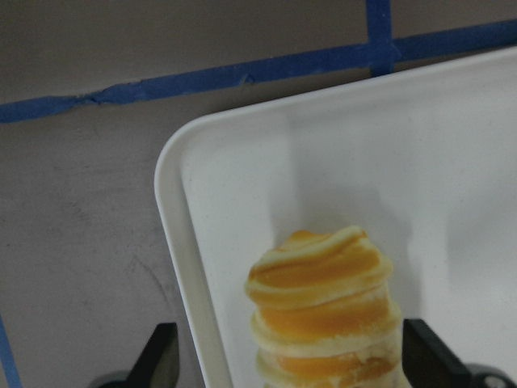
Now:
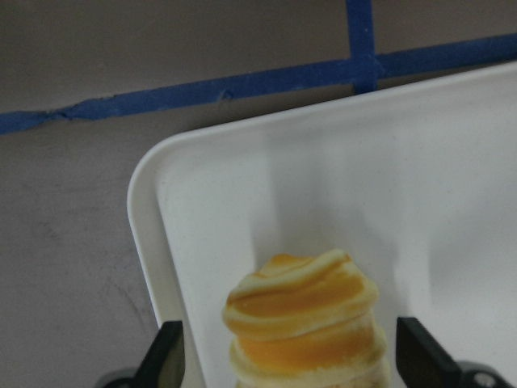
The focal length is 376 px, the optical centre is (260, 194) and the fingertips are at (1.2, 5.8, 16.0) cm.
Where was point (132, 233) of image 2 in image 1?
[159, 212]
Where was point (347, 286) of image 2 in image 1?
[364, 260]
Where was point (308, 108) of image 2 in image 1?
[328, 90]
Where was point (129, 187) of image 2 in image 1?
[156, 168]
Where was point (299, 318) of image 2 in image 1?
[318, 289]
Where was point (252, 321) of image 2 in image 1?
[273, 291]
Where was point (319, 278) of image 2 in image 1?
[337, 252]
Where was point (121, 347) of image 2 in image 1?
[145, 322]
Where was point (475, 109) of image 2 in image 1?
[488, 91]
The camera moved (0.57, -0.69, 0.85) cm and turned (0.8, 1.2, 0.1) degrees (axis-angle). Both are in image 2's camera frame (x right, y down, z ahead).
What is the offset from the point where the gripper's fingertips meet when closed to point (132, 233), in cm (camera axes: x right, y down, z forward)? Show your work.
In image 1: (159, 212)
Lens distortion: small
With the camera's turn undone = (159, 212) rotated by (-0.8, -1.2, -0.1) degrees = (150, 218)
Parallax in x = 150 - 132 = 18 px
Pixels from centre = 150 - 260 = -110 px
Depth = (focal length · move right - pixels from centre · move ahead) / parallax = (376 · 0.57 - (-110) · 0.85) / 18 = (214.32 - (-93.5)) / 18 = 307.82 / 18 = 17.1 cm
Right of the camera = (x - centre x) · depth / focal length = (132 - 260) · 17.1 / 376 = -5.8 cm
Down from the camera = (y - centre y) · depth / focal length = (233 - 194) · 17.1 / 376 = 1.8 cm
From the fingertips = (right, down, depth) - fingertips = (-5.8, 1.8, 17.1) - (1.2, 5.8, 16.0) = (-7.0, -4.0, 1.1) cm
Would the fingertips close on that exact spot? no
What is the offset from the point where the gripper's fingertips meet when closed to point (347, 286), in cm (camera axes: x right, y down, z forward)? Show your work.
In image 1: (364, 260)
Lens distortion: small
With the camera's turn undone = (364, 260) rotated by (-0.8, -1.2, -0.1) degrees = (356, 265)
Parallax in y = 265 - 286 = -21 px
Pixels from centre = 265 - 194 = 71 px
Depth = (focal length · move down - pixels from centre · move ahead) / parallax = (376 · (-0.69) - 71 · 0.85) / (-21) = (-259.44 - 60.35) / (-21) = -319.79 / (-21) = 15.2 cm
Right of the camera = (x - centre x) · depth / focal length = (347 - 260) · 15.2 / 376 = 3.5 cm
Down from the camera = (y - centre y) · depth / focal length = (286 - 194) · 15.2 / 376 = 3.7 cm
From the fingertips = (right, down, depth) - fingertips = (3.5, 3.7, 15.2) - (1.2, 5.8, 16.0) = (2.3, -2.1, -0.8) cm
Would the fingertips close on that exact spot? no
